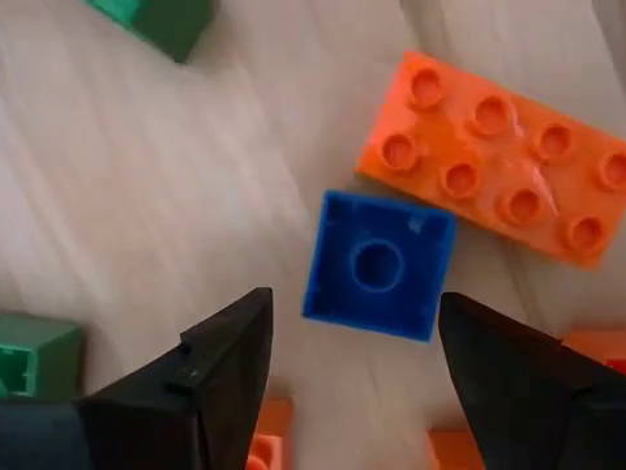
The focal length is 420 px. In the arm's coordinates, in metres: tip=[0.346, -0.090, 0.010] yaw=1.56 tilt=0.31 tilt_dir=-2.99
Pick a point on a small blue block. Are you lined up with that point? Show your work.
Small blue block: pixel (378, 265)
Where the gripper would land: (363, 313)
Offset right in the image ≈ 0.004 m
Offset up in the image ≈ 0.012 m
Image right, in the arm's axes = (cos(yaw), sin(yaw)) = (cos(1.56), sin(1.56)) = (0.011, 1.000)
Image up, in the arm's axes = (-sin(yaw), cos(yaw)) = (-1.000, 0.011)
Move = offset right · image right + offset up · image up = 0.004 · (0.011, 1.000) + 0.012 · (-1.000, 0.011) = (-0.012, 0.004) m
Target = tip + move = (0.346, -0.090) + (-0.012, 0.004) = (0.334, -0.086) m
Distance to move = √((-0.012)² + 0.004²) = 0.013 m
Lined up (within 0.02 m)? 0.013 < 0.02, so yes
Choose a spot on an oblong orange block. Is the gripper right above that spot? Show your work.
Oblong orange block: pixel (504, 156)
Where the gripper would land: (363, 313)
Offset right in the image ≈ 0.034 m
Offset up in the image ≈ 0.039 m
Image right, in the arm's axes = (cos(yaw), sin(yaw)) = (cos(1.56), sin(1.56)) = (0.011, 1.000)
Image up, in the arm's axes = (-sin(yaw), cos(yaw)) = (-1.000, 0.011)
Move = offset right · image right + offset up · image up = 0.034 · (0.011, 1.000) + 0.039 · (-1.000, 0.011) = (-0.039, 0.034) m
Target = tip + move = (0.346, -0.090) + (-0.039, 0.034) = (0.307, -0.056) m
Distance to move = √((-0.039)² + 0.034²) = 0.052 m
Lined up (within 0.02 m)? 0.052 ≥ 0.02, so no
